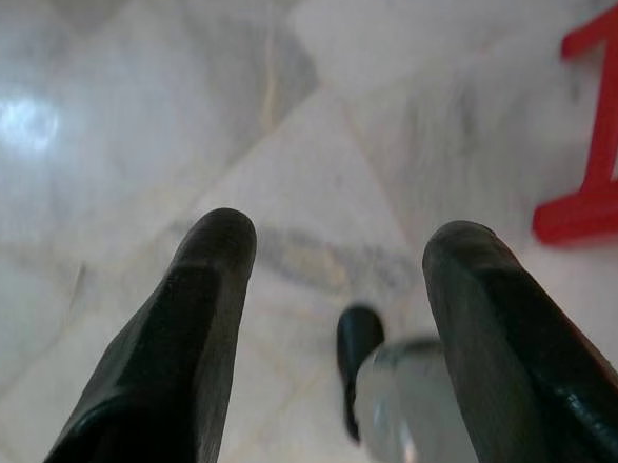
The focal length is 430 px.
**Please report the distance between the lens and the red stool leg at <600, 131>. (in cm)**
54.3 centimeters

**What is the depth value of the point at <294, 143>? (in cm)**
66.4 centimeters

**Compute the depth of the point at <275, 382> in camera coordinates. (in cm)**
63.6 centimeters

**What's the camera depth reading for the point at <90, 391>? (in cm)**
5.9 centimeters

**Is the point at <315, 63> less than 100 centimeters away from where the picture was taken? Write 1 for yes and 0 for no.**
1

**Estimate how far from the lens the point at <354, 290> is. (in cm)**
64.3 centimeters

**Camera distance of the point at <251, 7>? (in cm)**
68.2 centimeters

